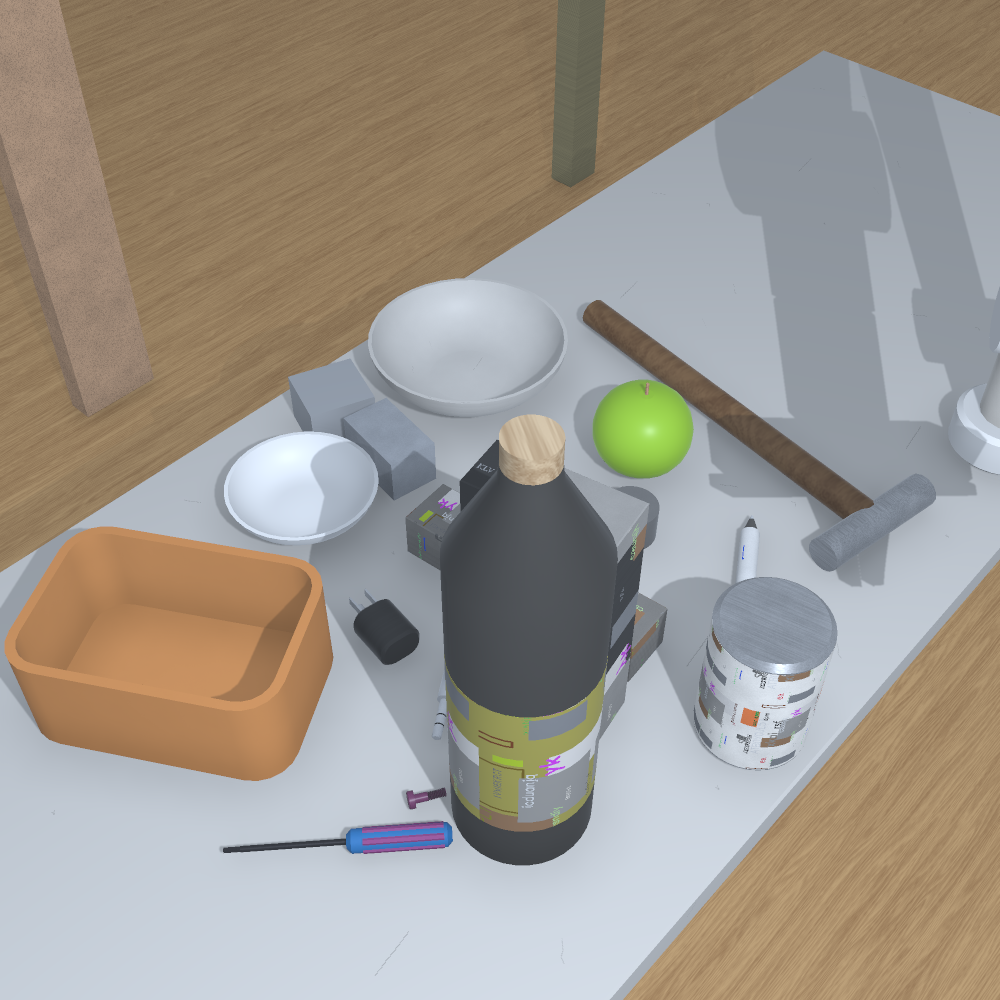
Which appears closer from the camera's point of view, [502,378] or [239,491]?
[239,491]

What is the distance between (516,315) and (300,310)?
5.035 feet

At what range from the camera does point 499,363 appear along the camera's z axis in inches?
42.70

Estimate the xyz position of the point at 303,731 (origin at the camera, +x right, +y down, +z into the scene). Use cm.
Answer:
(-12.7, 15.0, 82.1)

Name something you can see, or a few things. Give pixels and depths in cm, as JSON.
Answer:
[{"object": "screwdriver", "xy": [374, 839], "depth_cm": 75.8}, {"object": "can", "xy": [763, 672], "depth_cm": 73.4}]

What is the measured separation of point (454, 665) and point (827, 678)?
12.66 inches

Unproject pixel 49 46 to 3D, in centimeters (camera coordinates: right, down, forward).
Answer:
(-67.7, -68.1, 190.6)

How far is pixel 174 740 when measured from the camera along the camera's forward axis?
787mm

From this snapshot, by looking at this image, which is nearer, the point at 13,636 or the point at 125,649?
the point at 13,636

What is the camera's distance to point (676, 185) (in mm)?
1288

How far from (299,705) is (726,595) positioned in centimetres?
27.6

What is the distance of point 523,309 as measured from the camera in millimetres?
1096

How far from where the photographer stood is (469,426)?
1.035 m

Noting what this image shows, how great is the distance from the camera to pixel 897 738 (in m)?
1.854

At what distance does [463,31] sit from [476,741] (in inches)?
120.71

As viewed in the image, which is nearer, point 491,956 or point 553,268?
point 491,956

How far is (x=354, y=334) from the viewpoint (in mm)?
2506

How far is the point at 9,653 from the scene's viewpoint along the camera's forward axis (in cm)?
77.7
